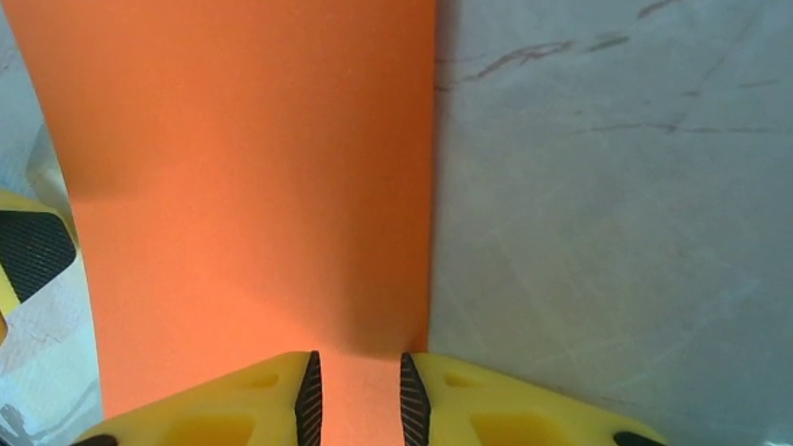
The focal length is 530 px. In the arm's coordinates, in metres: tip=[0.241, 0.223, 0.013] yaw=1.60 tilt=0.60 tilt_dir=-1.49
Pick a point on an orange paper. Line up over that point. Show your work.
Orange paper: at (219, 12)
Where the gripper would land: (373, 364)
Gap right in the picture ≈ -0.027 m
Gap up in the picture ≈ 0.059 m
Picture right, in the arm's axes = (cos(yaw), sin(yaw)) = (cos(1.60), sin(1.60)) = (-0.029, 1.000)
Picture up, in the arm's axes = (-sin(yaw), cos(yaw)) = (-1.000, -0.029)
Move = gap right × picture right + gap up × picture up = -0.027 × (-0.029, 1.000) + 0.059 × (-1.000, -0.029) = (-0.058, -0.029) m
Target = tip + move = (0.241, 0.223) + (-0.058, -0.029) = (0.183, 0.194) m
Distance to move = √((-0.058)² + (-0.029)²) = 0.065 m
Already lined up (within 0.02 m)? 0.065 ≥ 0.02, so no
